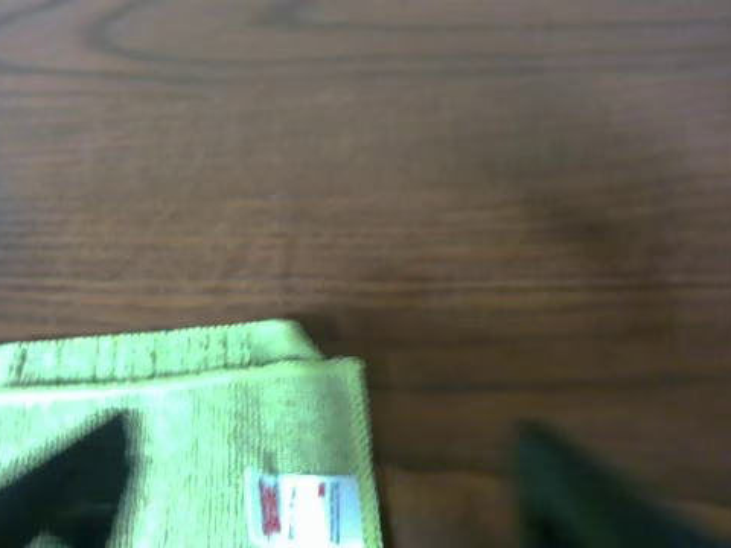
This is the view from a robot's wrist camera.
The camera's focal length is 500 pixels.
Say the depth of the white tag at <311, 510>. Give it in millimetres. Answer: 159 millimetres
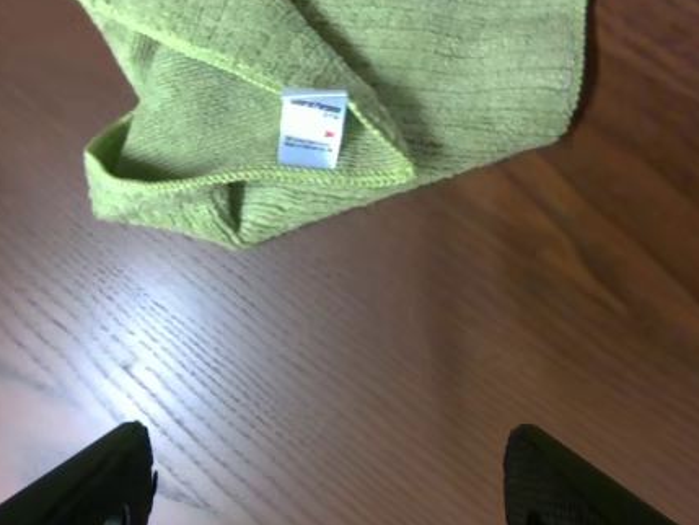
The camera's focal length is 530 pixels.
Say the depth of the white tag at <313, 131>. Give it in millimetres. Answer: 193 millimetres
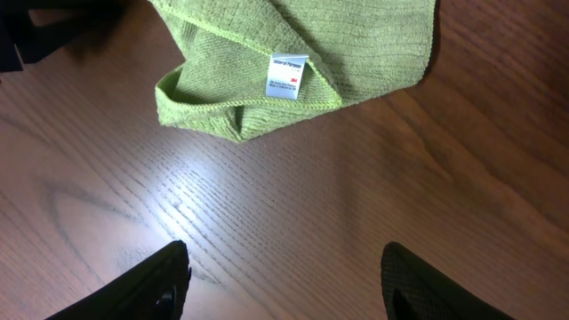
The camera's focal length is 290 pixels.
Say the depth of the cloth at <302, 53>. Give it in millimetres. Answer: 185 millimetres
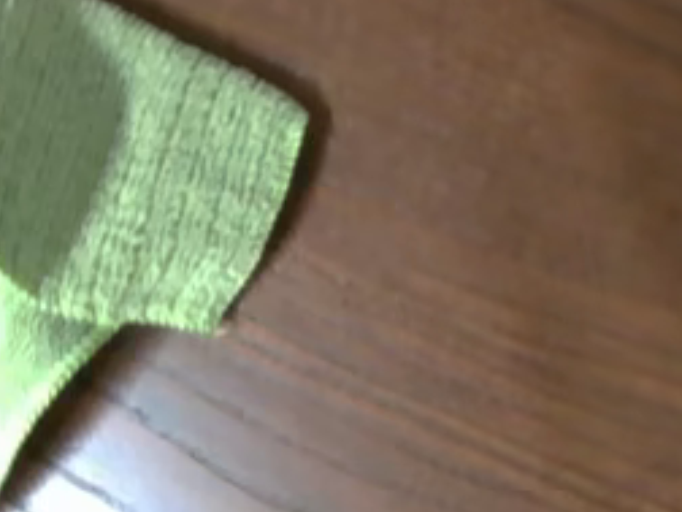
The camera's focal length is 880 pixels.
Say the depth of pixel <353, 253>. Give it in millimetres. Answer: 230 millimetres
